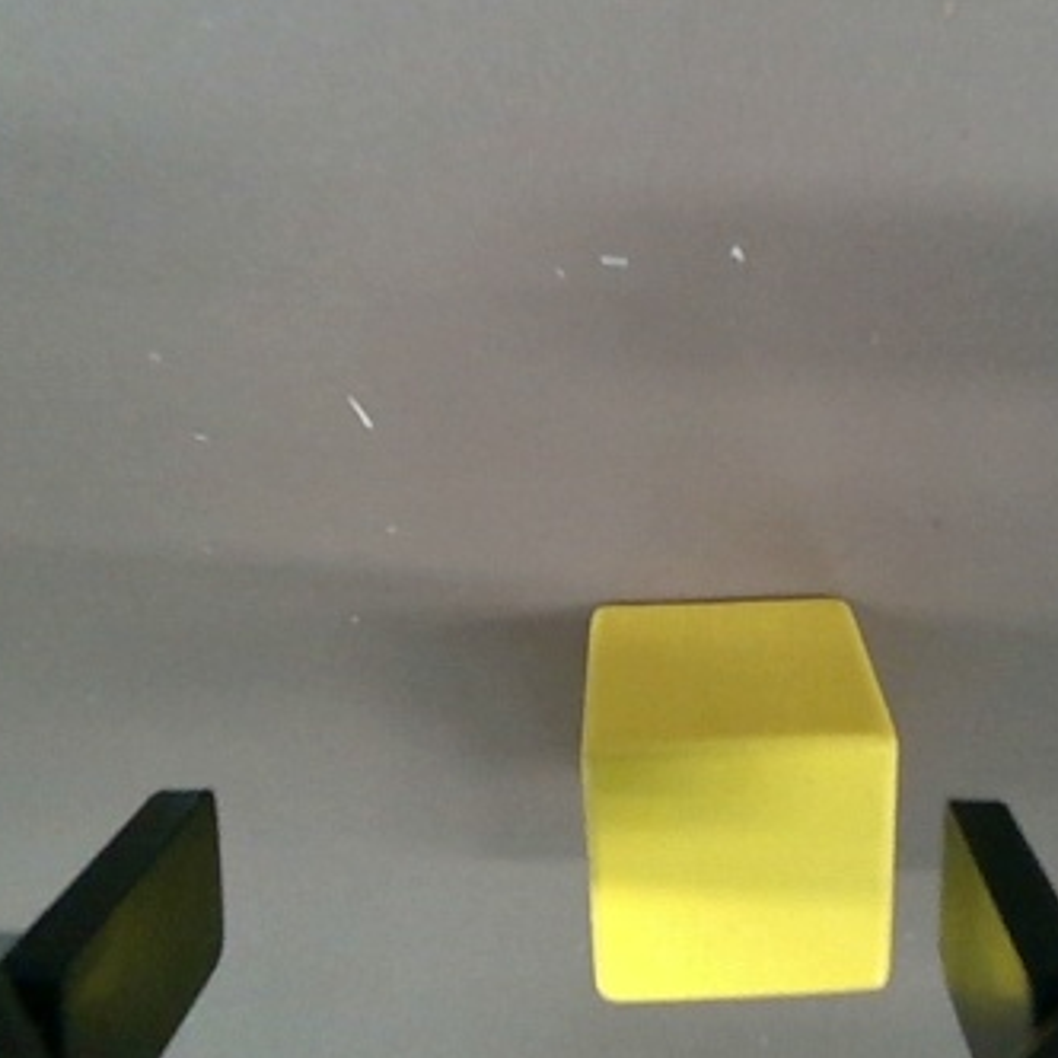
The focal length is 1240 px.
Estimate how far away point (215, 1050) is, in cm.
26.7
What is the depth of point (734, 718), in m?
0.197
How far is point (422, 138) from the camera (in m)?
0.211
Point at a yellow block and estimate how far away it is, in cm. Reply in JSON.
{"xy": [731, 801], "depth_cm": 19.2}
